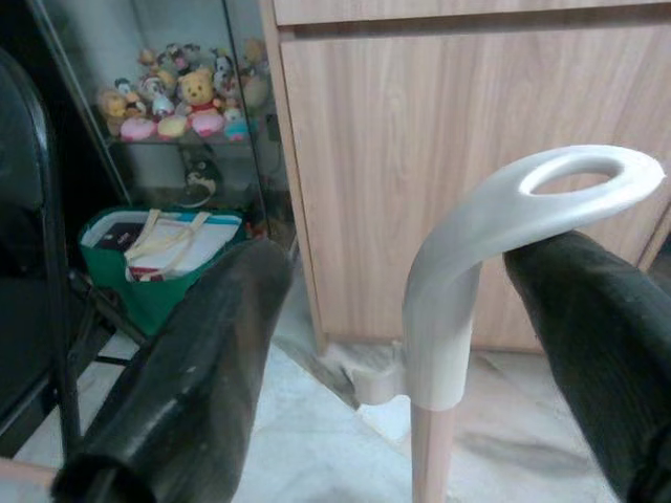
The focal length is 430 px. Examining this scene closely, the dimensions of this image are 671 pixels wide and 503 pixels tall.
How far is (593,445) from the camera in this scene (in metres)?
0.07

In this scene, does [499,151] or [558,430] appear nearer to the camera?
[499,151]

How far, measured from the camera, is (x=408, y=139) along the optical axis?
0.60m

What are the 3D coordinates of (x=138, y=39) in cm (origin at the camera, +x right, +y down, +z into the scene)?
(-49.7, -52.8, 104.1)

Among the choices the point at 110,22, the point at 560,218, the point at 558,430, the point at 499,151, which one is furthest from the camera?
the point at 110,22

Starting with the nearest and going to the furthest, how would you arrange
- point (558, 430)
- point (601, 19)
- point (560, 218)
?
point (560, 218)
point (601, 19)
point (558, 430)

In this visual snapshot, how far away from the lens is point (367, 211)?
26.95 inches

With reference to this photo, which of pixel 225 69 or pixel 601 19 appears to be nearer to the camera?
pixel 601 19

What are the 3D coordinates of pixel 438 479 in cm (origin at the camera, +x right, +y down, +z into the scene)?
(4.3, 9.7, 17.7)

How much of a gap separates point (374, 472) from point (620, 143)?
0.68m

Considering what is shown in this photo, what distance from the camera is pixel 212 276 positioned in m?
0.08

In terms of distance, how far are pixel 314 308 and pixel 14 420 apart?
1.633ft

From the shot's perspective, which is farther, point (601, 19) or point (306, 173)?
point (306, 173)

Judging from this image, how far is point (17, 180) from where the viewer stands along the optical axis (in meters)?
0.47

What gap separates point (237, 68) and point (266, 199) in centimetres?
31.3

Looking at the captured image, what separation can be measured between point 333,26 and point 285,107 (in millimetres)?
125

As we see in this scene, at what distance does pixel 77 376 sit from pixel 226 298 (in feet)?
1.89

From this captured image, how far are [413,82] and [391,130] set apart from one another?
0.07m

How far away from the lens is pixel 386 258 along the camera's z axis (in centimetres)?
74.2

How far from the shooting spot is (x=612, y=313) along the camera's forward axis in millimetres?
63

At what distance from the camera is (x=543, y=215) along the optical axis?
0.08 m

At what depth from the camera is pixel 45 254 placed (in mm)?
480

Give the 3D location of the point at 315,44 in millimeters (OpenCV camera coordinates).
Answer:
(-29, -261, 531)
